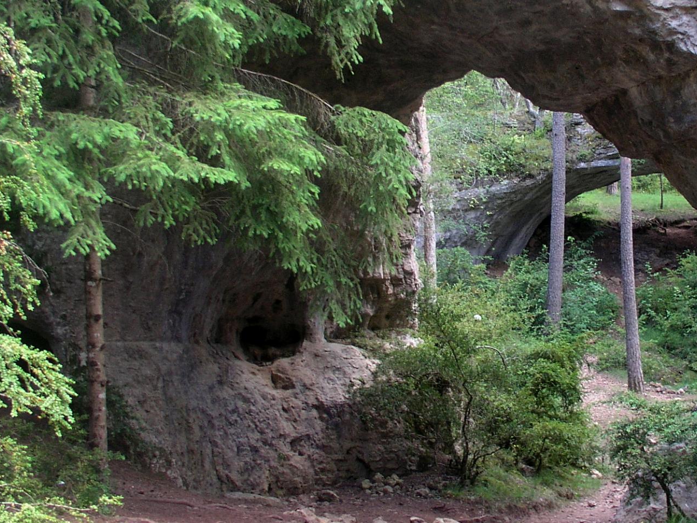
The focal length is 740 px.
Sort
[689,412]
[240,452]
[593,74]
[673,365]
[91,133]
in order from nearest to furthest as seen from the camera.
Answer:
[91,133] → [689,412] → [593,74] → [240,452] → [673,365]

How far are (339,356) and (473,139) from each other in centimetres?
1317

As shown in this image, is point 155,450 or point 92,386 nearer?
point 92,386

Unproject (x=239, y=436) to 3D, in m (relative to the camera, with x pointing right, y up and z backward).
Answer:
(-1.54, -2.50, -10.78)

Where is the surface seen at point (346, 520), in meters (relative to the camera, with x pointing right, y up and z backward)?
(-0.02, -3.21, -9.26)

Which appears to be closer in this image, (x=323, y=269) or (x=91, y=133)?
(x=91, y=133)

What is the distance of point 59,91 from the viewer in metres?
7.38

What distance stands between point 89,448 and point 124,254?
279 centimetres

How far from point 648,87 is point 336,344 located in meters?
6.42

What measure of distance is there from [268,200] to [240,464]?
5.04m

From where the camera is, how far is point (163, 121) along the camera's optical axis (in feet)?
21.6

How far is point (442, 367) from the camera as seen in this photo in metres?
10.5

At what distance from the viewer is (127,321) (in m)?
10.2

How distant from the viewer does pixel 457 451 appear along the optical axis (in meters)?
11.7

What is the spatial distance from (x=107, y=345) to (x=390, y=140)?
4.73 m

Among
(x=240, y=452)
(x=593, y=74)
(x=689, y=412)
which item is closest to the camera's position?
(x=689, y=412)

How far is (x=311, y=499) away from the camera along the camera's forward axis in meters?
10.7

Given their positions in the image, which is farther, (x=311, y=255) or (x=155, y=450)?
(x=155, y=450)

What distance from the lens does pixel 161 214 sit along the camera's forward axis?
6836mm

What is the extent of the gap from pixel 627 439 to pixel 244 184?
4869 mm

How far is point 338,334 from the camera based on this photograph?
513 inches

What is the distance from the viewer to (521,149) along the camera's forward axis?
23808 millimetres

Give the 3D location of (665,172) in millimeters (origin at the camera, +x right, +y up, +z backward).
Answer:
(4393, 1235, -9958)
